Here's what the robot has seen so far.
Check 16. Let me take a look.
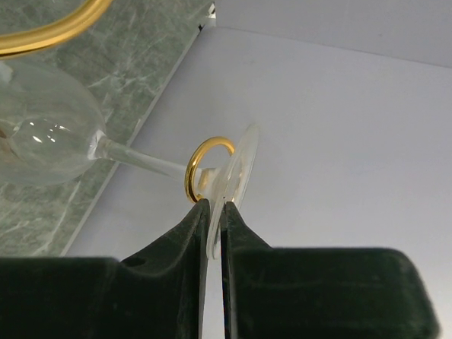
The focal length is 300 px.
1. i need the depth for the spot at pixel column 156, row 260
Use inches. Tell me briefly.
Around 3.1 inches.
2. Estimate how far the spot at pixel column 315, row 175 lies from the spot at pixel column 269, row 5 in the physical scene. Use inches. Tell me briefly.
Roughly 11.1 inches.
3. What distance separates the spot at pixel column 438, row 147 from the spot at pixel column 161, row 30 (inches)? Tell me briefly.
Approximately 16.4 inches.
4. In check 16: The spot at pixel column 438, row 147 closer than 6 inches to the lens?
no
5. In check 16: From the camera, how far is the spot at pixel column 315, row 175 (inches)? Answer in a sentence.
It's 16.2 inches away.
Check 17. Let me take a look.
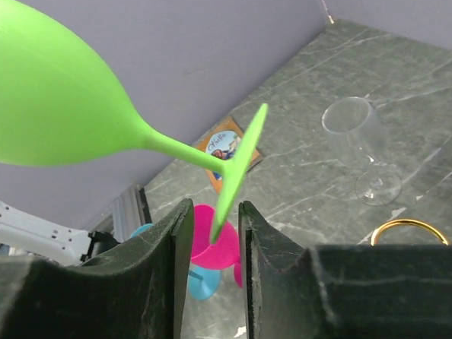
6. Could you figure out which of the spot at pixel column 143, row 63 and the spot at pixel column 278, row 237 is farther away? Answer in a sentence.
The spot at pixel column 143, row 63 is further away.
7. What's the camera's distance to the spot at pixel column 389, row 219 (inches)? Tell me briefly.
Looks like 17.3 inches.
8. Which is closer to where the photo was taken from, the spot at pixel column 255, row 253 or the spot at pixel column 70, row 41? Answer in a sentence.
It's the spot at pixel column 255, row 253.
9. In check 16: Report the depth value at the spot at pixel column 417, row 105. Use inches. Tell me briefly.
Looks like 16.0 inches.
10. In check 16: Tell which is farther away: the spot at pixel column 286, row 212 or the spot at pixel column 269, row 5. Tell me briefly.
The spot at pixel column 269, row 5, by depth.
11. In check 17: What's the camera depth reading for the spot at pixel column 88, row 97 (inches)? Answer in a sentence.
It's 5.1 inches away.
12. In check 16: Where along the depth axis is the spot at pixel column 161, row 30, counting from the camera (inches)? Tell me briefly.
17.4 inches.
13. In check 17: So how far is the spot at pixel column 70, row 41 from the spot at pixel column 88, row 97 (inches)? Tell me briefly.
About 1.1 inches apart.
